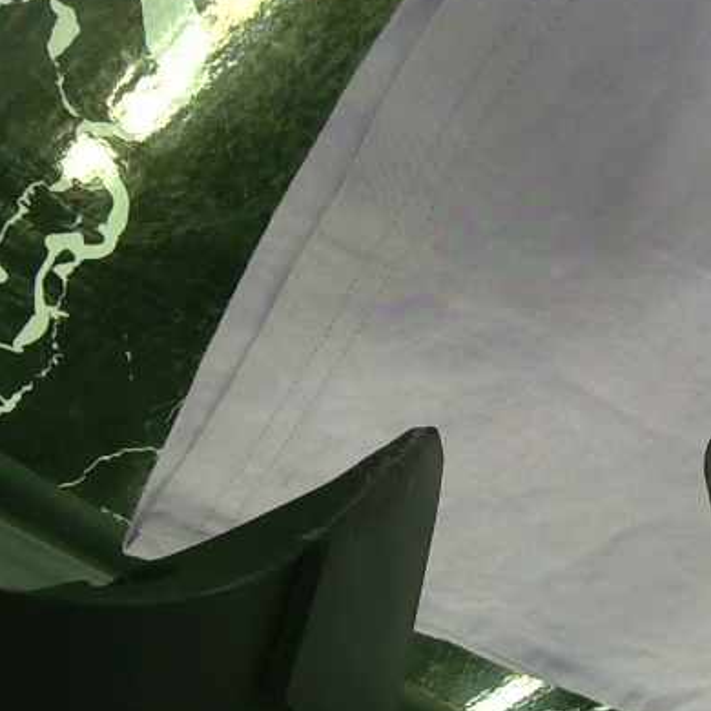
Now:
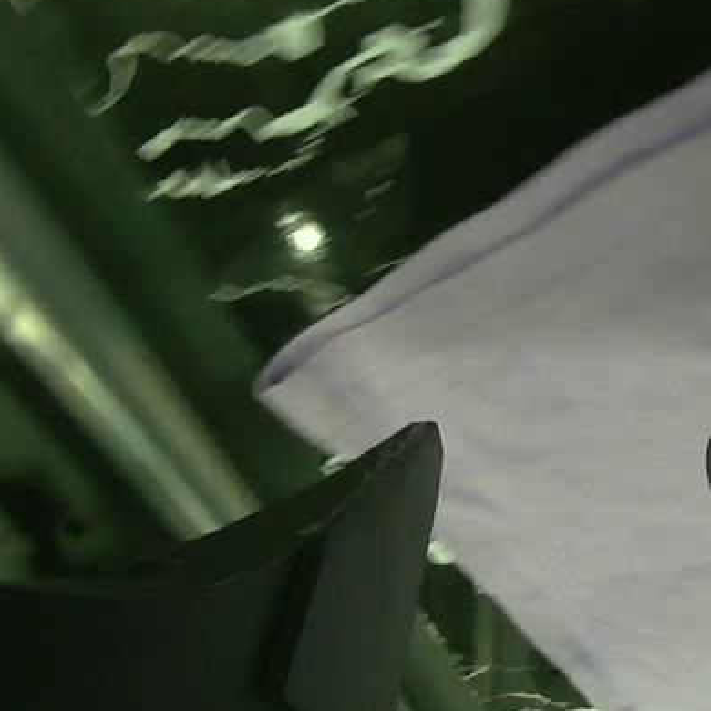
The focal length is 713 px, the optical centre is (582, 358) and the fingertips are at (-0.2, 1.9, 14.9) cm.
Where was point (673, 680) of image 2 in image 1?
[658, 653]
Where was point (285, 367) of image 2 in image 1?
[142, 515]
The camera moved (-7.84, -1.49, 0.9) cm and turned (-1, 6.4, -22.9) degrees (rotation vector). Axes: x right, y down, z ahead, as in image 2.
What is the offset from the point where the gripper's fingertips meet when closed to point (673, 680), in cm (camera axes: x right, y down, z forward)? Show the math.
Same point in image 1: (658, 653)
Lens distortion: small
Corrected for the turn = (658, 653) rotated by (1, -6.4, 22.9) degrees = (462, 630)
Disparity in x = 462 - 673 = -211 px
Pixels from centre = 462 - 582 = -120 px
Depth = (focal length * move right - pixels from centre * move ahead) / disparity = (713 * (-7.84) - (-120) * 0.9) / (-211) = (-5589.92 - (-108)) / (-211) = -5481.92 / (-211) = 26.0 cm
Right of the camera: about 3.3 cm
Down from the camera: about 11.9 cm
From the fingertips = (right, down, depth) - fingertips = (3.3, 11.9, 26.0) - (-0.2, 1.9, 14.9) = (3.5, 10.0, 11.1) cm
Between the fingers? no
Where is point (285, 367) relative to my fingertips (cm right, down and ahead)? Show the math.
Same point in image 1: (142, 515)
Lens distortion: small
Corrected for the turn = (142, 515) rotated by (1, -6.4, 22.9) degrees = (-1, 300)
Disparity in x = -1 - 285 = -286 px
Pixels from centre = -1 - 582 = -583 px
Depth = (focal length * move right - pixels from centre * move ahead) / disparity = (713 * (-7.84) - (-583) * 0.9) / (-286) = (-5589.92 - (-524.7)) / (-286) = -5065.22 / (-286) = 17.7 cm
Right of the camera = (x - centre x) * depth / focal length = (285 - 582) * 17.7 / 713 = -7.4 cm
Down from the camera = (y - centre y) * depth / focal length = (367 - 358) * 17.7 / 713 = 0.2 cm
From the fingertips = (right, down, depth) - fingertips = (-7.4, 0.2, 17.7) - (-0.2, 1.9, 14.9) = (-7.2, -1.7, 2.8) cm
Between the fingers? no
